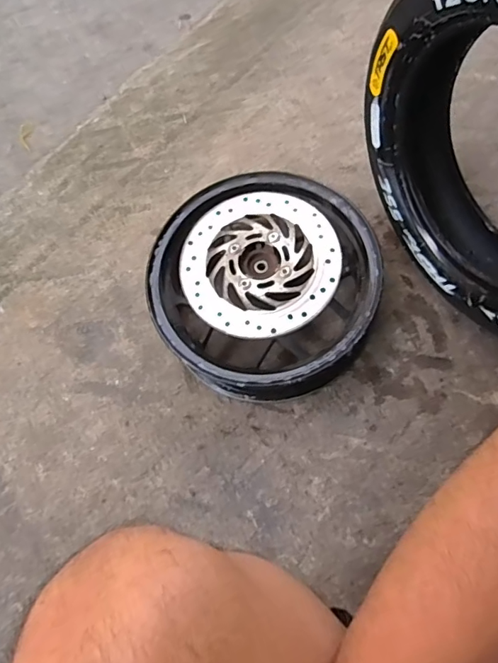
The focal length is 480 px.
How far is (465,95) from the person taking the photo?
870mm

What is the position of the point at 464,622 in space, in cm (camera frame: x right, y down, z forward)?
(10.5, 14.1, 24.6)

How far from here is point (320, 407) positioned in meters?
0.712

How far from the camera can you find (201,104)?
1011 mm

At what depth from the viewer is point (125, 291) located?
84.7cm

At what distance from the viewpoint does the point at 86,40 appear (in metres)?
1.169

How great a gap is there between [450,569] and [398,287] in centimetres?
55.0

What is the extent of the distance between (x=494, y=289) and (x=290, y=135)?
1.655 feet

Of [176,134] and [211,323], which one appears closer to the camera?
[211,323]

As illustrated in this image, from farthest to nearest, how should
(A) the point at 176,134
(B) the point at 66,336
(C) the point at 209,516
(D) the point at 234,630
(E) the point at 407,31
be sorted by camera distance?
(A) the point at 176,134 → (B) the point at 66,336 → (C) the point at 209,516 → (E) the point at 407,31 → (D) the point at 234,630

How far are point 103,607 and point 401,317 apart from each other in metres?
0.609

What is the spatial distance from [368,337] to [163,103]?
702mm

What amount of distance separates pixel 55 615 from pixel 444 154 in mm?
709

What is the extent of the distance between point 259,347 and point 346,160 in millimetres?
387

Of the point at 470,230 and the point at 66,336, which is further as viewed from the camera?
the point at 66,336

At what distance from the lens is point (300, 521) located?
2.185 feet

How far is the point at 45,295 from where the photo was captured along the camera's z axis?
89.0 centimetres

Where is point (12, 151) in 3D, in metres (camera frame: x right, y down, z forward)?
(-0.544, -0.416, 1.095)

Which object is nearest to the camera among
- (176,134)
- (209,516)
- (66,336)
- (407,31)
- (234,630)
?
(234,630)

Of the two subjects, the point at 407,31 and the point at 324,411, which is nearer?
the point at 407,31

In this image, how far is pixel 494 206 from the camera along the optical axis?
78.2cm

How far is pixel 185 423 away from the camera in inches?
28.92

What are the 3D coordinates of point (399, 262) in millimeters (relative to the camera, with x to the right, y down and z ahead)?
(244, -113, 763)
